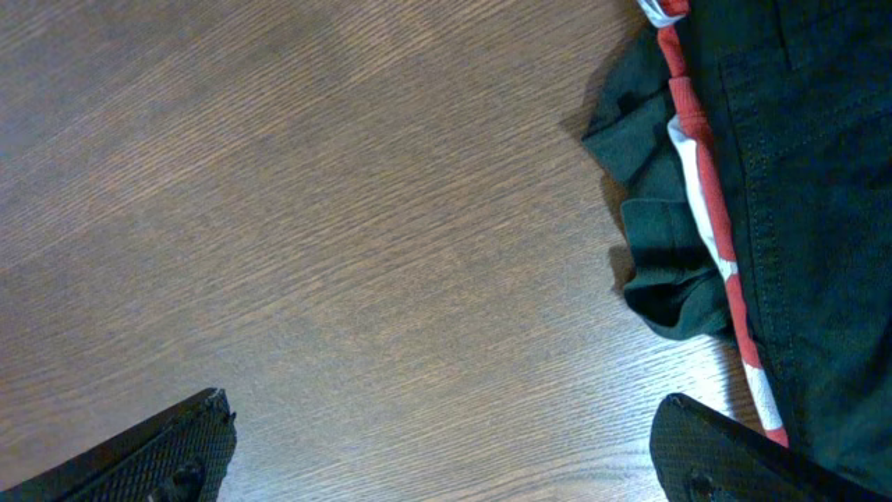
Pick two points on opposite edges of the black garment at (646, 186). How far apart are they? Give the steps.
Real size ≈ 14.5 cm
Edges: (616, 67), (685, 337)
Apparent size = √((685 − 616)² + (337 − 67)²) = 279 px
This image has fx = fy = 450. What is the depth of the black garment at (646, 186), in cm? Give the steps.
Distance from the camera = focal length × real size ÷ apparent size = 450 × 14.5 ÷ 279 = 23.4 cm
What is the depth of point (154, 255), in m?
0.286
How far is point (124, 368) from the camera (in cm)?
30.1
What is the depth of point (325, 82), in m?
0.257
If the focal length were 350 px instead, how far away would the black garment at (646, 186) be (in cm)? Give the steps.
Distance from the camera = focal length × real size ÷ apparent size = 350 × 14.5 ÷ 279 = 18.2 cm
